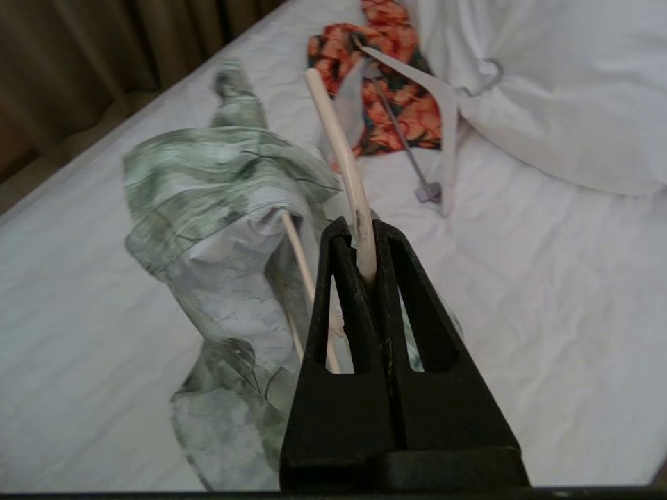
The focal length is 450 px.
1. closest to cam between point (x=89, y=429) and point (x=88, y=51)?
Point (x=89, y=429)
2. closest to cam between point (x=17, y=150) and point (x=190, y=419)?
Point (x=190, y=419)
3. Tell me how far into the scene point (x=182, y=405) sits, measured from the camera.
72.0 centimetres
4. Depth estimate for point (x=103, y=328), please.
77.4 centimetres
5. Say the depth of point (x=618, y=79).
71.7 centimetres
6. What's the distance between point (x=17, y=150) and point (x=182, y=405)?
160.6 centimetres
